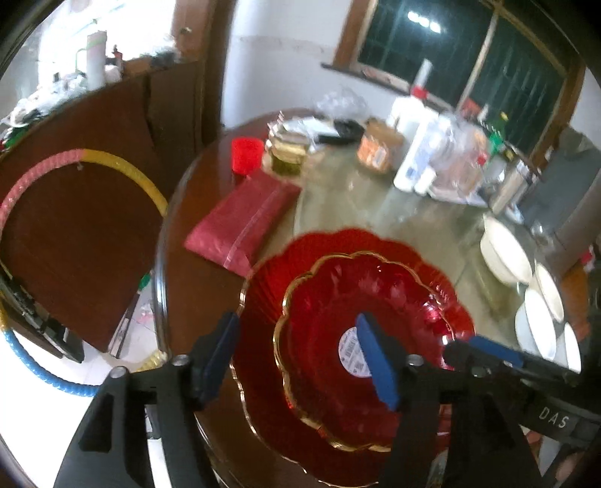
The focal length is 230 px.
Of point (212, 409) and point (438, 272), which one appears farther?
point (438, 272)

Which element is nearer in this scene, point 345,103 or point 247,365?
point 247,365

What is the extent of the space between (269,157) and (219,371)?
36.8cm

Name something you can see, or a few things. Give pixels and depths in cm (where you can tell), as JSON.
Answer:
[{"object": "white wall", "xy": [286, 68], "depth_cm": 117.9}, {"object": "dark window", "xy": [462, 56]}, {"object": "round table", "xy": [376, 210], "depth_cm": 34.8}]

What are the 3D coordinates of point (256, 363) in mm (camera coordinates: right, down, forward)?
(-25, 66, 126)

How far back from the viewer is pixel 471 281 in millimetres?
309

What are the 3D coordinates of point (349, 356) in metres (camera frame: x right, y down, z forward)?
(0.040, 0.080, 0.166)

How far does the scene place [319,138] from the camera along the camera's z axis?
44.7 cm

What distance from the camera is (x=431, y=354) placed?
6.51 inches

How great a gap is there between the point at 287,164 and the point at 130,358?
948mm

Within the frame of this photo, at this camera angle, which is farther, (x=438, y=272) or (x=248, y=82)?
(x=248, y=82)

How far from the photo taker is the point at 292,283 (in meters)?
0.167

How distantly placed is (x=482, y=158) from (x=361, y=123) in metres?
0.363

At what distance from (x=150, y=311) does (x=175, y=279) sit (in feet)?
2.755

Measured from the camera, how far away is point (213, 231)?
0.791ft

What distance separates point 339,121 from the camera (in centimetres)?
56.6

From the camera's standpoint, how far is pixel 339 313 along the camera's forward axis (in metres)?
0.184

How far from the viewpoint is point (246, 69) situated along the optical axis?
121.6 centimetres
